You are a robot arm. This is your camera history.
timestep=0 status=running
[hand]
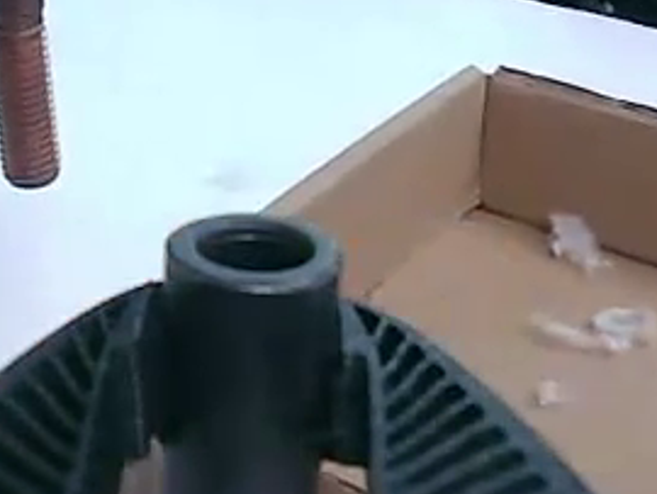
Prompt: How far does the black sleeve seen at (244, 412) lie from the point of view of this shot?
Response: Estimated at 12.5 cm.

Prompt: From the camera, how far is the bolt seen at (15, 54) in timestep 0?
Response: Somewhere near 17.3 cm.

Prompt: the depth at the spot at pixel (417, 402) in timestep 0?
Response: Close to 11.1 cm.

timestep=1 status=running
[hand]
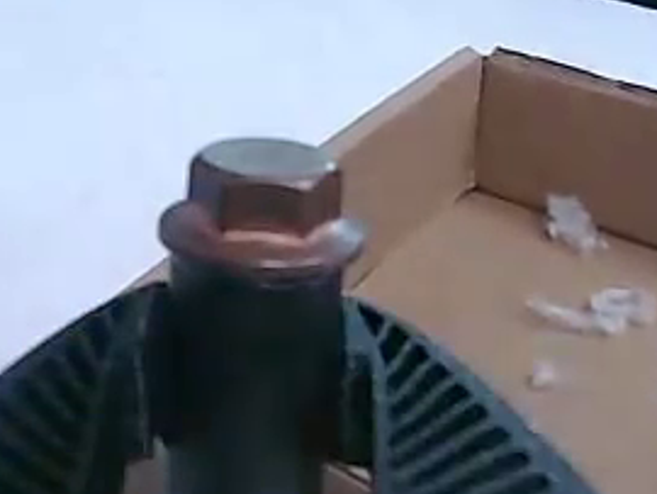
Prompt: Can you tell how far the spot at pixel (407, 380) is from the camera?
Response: Roughly 11.5 cm.

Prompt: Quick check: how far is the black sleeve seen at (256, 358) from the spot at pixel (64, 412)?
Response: Looks like 2.2 cm.

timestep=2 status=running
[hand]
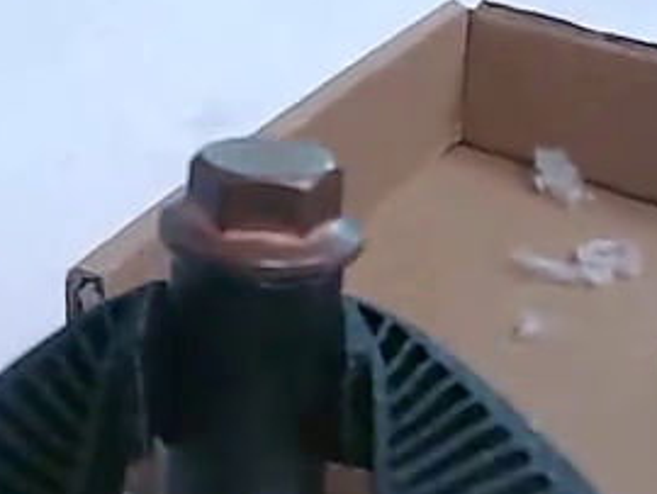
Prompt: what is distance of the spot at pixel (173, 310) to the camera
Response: Maybe 12.4 cm.

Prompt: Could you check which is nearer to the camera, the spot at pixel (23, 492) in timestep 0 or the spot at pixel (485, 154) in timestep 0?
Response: The spot at pixel (23, 492) in timestep 0 is closer to the camera.

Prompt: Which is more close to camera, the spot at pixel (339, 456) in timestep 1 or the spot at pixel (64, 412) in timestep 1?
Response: That's the spot at pixel (64, 412) in timestep 1.

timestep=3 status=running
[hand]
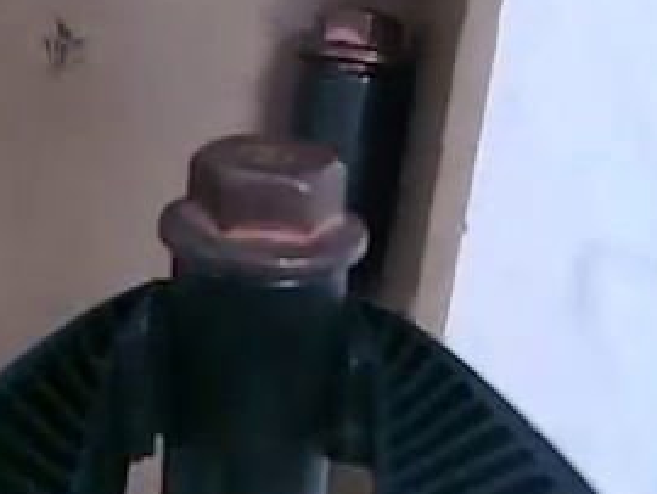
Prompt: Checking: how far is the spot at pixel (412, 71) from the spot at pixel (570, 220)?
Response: Somewhere around 4.4 cm.

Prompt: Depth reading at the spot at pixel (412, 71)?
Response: 19.6 cm from the camera.

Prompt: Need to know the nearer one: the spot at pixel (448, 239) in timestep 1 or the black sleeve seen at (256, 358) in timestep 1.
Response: That's the black sleeve seen at (256, 358) in timestep 1.

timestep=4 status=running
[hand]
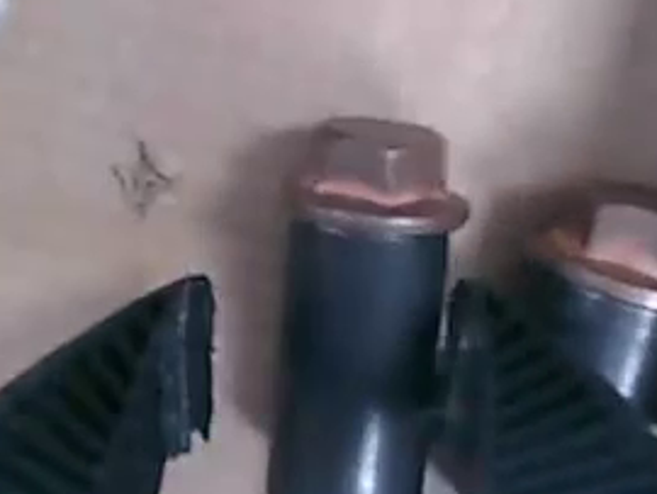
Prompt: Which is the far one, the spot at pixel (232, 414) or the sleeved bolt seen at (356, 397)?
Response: The spot at pixel (232, 414).

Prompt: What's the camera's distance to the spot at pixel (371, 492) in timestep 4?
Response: Roughly 12.9 cm.

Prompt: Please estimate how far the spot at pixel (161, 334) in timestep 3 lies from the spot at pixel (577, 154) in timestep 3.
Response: About 11.2 cm apart.

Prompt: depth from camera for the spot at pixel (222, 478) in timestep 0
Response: Looks like 12.9 cm.

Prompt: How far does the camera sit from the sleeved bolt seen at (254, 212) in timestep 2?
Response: It's roughly 11.9 cm from the lens.

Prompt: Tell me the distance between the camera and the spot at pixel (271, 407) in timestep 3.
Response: The camera is 12.6 cm from the spot at pixel (271, 407) in timestep 3.

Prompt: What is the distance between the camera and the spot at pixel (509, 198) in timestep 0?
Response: Estimated at 33.5 cm.

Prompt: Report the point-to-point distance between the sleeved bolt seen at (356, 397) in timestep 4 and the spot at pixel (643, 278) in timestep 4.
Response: It comes to 3.5 cm.

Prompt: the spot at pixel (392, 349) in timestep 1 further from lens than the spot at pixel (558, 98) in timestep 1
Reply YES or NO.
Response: NO

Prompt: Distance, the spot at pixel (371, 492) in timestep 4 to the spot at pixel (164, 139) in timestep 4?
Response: Just about 5.0 cm.

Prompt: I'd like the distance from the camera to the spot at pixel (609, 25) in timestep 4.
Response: I'd say 13.8 cm.

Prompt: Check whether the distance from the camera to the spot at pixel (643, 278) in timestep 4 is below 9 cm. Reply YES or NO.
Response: NO

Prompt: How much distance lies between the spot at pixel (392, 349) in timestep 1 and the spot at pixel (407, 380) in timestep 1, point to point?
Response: 1.0 cm or so.

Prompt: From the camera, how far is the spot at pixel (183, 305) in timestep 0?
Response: That's 12.3 cm.

